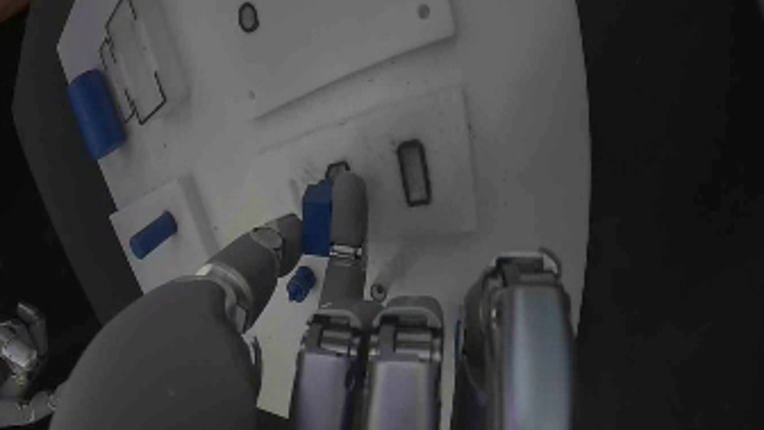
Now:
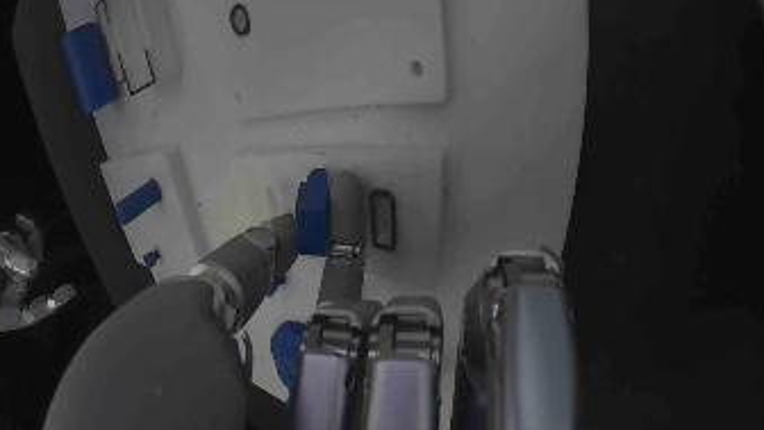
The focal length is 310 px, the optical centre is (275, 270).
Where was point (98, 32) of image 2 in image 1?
[103, 78]
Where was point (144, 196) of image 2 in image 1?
[158, 229]
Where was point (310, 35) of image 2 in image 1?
[318, 11]
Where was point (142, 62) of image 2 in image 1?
[151, 86]
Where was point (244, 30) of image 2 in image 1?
[253, 26]
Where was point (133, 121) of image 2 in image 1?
[142, 160]
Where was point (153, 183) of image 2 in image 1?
[167, 215]
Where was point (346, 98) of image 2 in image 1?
[361, 61]
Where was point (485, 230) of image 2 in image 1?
[514, 156]
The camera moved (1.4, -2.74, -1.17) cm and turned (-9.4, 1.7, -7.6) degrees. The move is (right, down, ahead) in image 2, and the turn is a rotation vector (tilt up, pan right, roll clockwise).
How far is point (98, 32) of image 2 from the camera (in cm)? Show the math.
In image 1: (103, 78)
Lens distortion: too large to triangulate
Depth by eye ≈ 20.3 cm
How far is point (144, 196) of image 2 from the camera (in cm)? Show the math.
In image 1: (158, 229)
Lens distortion: too large to triangulate
Depth by eye ≈ 22.5 cm
